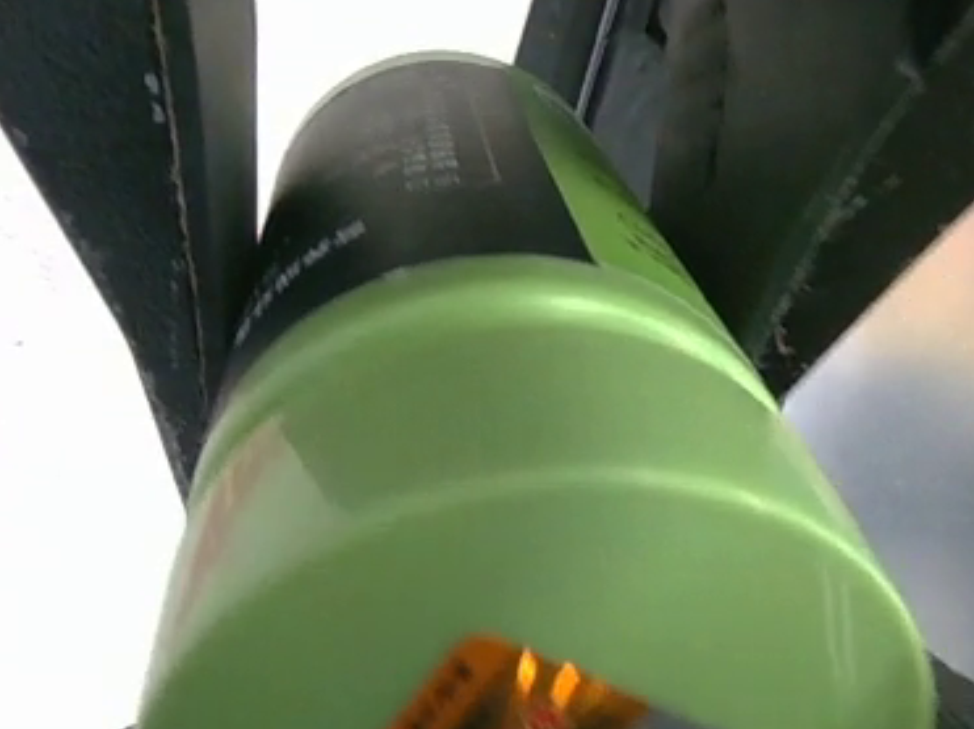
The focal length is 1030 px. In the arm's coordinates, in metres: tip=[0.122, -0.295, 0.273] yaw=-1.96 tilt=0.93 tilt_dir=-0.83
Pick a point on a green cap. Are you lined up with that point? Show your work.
Green cap: pixel (555, 722)
Going straight down, the gripper lands at: (254, 504)
Gap right in the picture ≈ -0.044 m (measured in the arm's xy plane; from this camera angle, the point appears right of the landing spot)
Gap up in the picture ≈ 0.009 m (measured in the arm's xy plane; from this camera angle, the point appears below the landing spot)
Picture right, in the arm's axes = (cos(yaw), sin(yaw)) = (cos(-1.96), sin(-1.96)) = (-0.379, -0.925)
Picture up, in the arm's axes = (-sin(yaw), cos(yaw)) = (0.925, -0.379)
Move = gap right * picture right + gap up * picture up = -0.044 * (-0.379, -0.925) + 0.009 * (0.925, -0.379) = (0.025, 0.037) m
Target = tip + move = (0.122, -0.295) + (0.025, 0.037) = (0.147, -0.258) m
Length of the move = sqrt(0.025^2 + 0.037^2) = 0.045 m
Lined up (within 0.02 m)? 0.045 >= 0.02, so no
